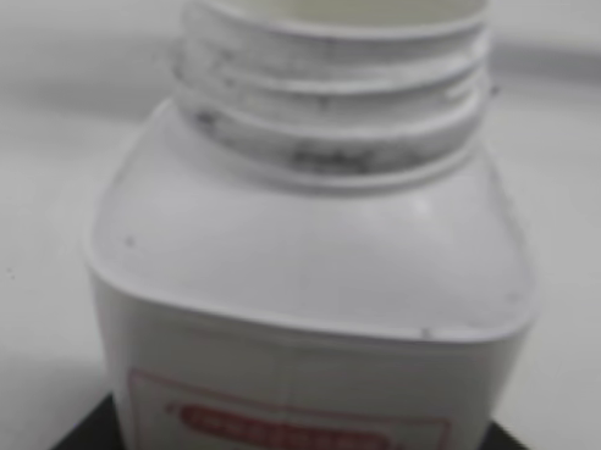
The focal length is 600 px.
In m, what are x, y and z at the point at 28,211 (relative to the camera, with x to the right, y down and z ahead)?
(-0.093, -0.005, 0.201)

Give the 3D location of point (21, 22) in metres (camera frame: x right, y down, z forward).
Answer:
(-0.150, -0.109, 0.319)

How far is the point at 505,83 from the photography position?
31.5cm

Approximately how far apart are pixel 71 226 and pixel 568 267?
0.166 m

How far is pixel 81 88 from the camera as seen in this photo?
270mm

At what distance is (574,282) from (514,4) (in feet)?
0.895

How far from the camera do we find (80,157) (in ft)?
0.750

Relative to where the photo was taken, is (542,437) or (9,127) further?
(9,127)

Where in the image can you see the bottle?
(318,307)

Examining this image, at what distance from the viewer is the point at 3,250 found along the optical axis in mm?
185

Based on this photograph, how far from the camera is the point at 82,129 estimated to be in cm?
24.4

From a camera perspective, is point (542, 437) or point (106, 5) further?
point (106, 5)

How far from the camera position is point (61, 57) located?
0.291m

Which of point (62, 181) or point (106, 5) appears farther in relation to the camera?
point (106, 5)

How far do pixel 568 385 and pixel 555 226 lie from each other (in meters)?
0.074

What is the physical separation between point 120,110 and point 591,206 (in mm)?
194

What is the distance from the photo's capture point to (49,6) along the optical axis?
0.337 metres

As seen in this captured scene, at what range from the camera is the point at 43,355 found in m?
0.156
